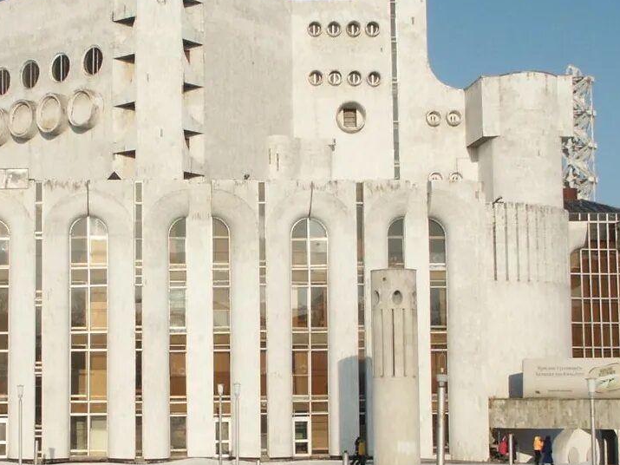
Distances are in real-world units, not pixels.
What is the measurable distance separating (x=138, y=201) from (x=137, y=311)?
5214mm

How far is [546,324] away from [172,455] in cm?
2155

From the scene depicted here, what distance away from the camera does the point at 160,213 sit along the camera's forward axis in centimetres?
5685

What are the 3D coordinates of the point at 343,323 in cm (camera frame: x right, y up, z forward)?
(158, -427, 5736)

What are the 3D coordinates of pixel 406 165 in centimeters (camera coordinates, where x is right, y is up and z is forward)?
(583, 410, 7491)

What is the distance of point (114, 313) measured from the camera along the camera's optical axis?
55920mm

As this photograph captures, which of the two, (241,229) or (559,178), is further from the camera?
(559,178)

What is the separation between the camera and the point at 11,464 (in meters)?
53.6

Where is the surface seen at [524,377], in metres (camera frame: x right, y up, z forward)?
(10.76, -7.34, 62.17)

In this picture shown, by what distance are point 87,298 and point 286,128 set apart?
21481 millimetres

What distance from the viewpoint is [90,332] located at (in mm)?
56103

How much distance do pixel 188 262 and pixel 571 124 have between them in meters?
27.3

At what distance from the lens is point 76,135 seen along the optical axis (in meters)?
67.6

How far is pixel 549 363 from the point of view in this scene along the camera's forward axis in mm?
61285

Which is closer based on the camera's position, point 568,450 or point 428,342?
point 428,342

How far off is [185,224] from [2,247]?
8.73 m

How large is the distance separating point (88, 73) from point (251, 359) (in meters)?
20.4

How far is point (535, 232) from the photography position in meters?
64.6

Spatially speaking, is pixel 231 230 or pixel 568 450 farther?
pixel 568 450

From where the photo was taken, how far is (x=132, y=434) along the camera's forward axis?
181 ft

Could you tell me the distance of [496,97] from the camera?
72513 millimetres
